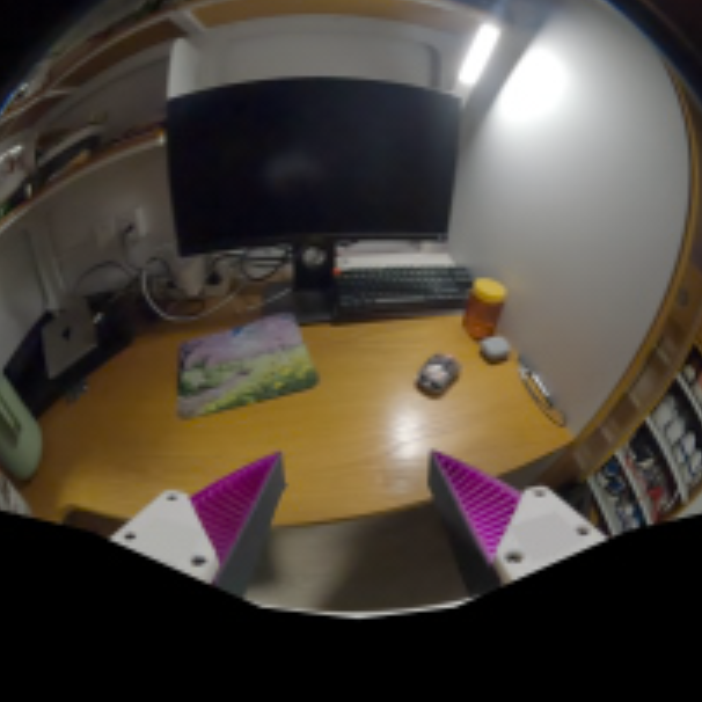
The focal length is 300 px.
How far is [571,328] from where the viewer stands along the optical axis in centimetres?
43.6

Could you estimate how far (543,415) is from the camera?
484 millimetres

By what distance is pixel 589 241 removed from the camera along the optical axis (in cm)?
35.6

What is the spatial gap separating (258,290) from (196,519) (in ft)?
2.392

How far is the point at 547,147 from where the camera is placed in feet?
1.215

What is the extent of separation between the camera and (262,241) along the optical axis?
532 millimetres

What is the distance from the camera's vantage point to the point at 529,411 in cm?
49.2

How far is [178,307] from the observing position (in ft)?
2.287

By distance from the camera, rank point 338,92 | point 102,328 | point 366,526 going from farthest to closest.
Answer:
point 366,526 > point 102,328 > point 338,92

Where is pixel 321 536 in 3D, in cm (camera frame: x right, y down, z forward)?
(-11.8, 72.2, 101.7)

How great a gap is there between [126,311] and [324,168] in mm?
658

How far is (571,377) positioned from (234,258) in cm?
84.5

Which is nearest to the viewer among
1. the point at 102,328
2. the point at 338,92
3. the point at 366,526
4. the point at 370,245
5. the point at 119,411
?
the point at 338,92

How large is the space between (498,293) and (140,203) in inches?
36.91

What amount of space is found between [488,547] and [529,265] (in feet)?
1.956

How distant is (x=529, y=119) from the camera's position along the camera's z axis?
0.377m

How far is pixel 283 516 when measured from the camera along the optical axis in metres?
0.352

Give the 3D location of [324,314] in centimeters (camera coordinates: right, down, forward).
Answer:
(-5.8, -8.1, 66.9)

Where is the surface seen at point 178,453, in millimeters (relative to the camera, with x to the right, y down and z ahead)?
(-272, 163, 404)

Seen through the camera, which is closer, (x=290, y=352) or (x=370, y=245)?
(x=290, y=352)

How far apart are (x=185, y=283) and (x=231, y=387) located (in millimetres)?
321

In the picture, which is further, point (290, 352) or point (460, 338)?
point (460, 338)

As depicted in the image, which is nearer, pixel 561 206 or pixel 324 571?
pixel 561 206
